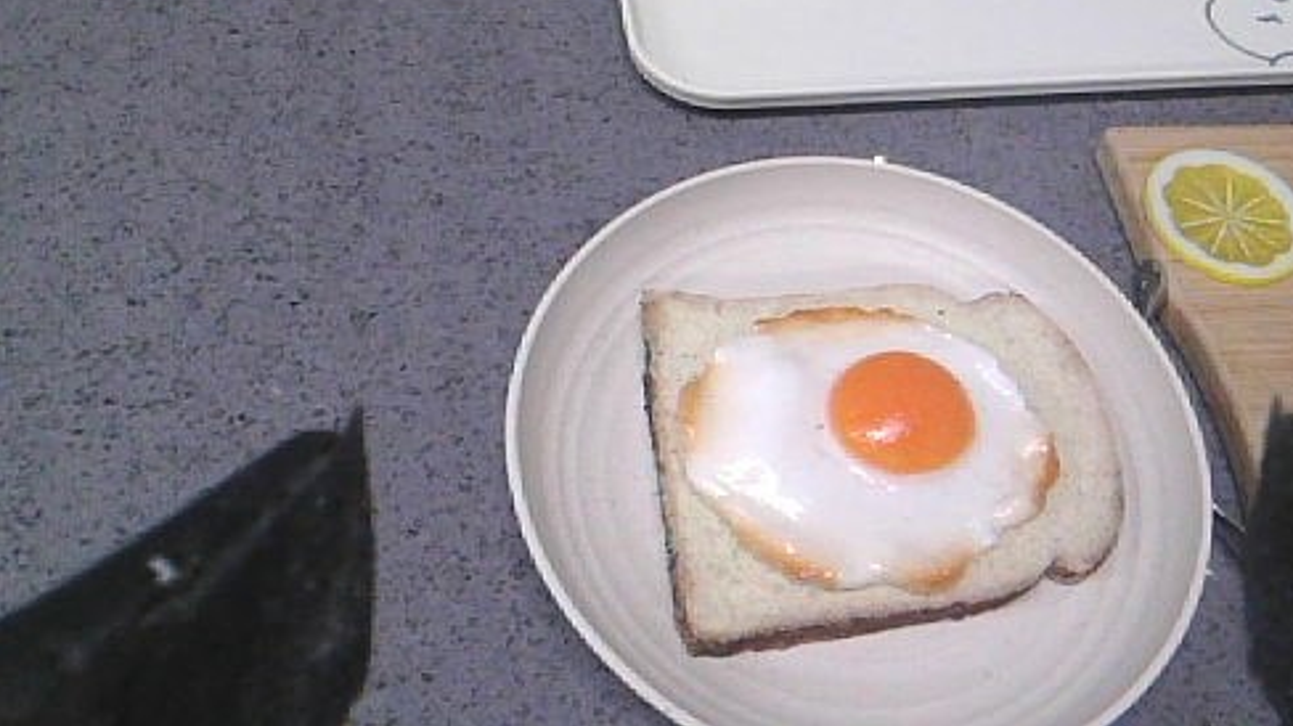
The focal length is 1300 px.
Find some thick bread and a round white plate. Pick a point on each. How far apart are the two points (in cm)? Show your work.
Thick bread: at (735, 605), depth ≈ 33.4 cm
Round white plate: at (936, 706), depth ≈ 33.8 cm
Offset in the image plane ≈ 5.9 cm
Depth offset = 33.8 - 33.4 = 0.4 cm
Distance = sqrt(offset in the image plane^2 + depth offset^2) = sqrt(5.9^2 + 0.4^2) = 5.9 cm
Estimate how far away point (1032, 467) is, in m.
0.369
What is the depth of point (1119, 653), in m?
0.345
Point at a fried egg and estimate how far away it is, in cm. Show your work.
Position in the image: (865, 446)
Edges: (759, 323), (969, 566)
Size in pixels = sqrt((969 - 759)^2 + (566 - 323)^2) = 321 px
True size ≈ 9.0 cm
Distance = focal length * true size / size in pixels = 1300 * 9.0 / 321 = 36.4 cm
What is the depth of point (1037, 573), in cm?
35.3
